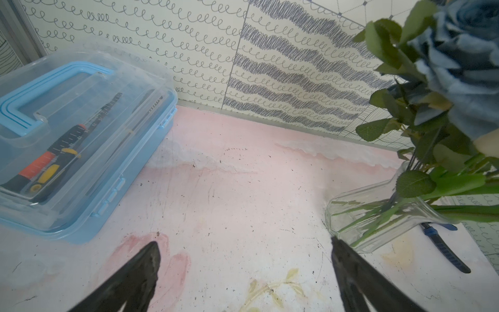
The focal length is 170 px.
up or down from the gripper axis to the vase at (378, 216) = down
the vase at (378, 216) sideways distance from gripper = 23 centimetres right
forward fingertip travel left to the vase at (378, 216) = 16 centimetres
